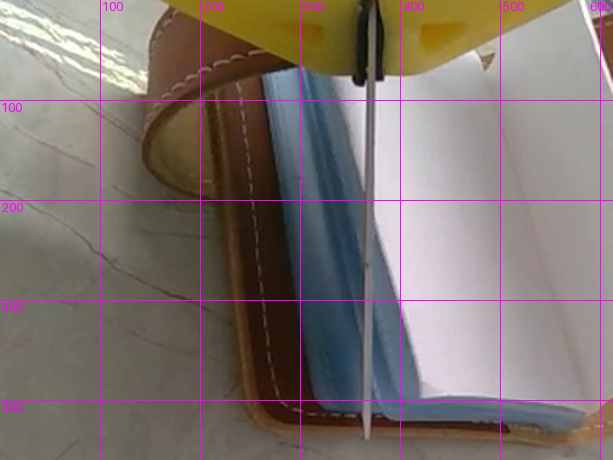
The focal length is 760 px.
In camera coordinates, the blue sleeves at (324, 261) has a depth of 0.121 m.
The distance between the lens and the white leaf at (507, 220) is 0.145 m.
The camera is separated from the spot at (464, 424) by 0.141 m.
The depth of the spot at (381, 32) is 0.081 m.
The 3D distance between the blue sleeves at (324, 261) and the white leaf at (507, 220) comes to 0.043 m.
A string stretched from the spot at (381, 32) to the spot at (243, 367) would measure 0.057 m.
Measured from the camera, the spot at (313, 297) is 0.121 m away.
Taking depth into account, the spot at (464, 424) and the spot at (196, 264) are 0.059 m apart.
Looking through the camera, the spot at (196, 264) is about 0.124 m away.
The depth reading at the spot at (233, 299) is 0.123 m.
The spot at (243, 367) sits 0.117 m from the camera.
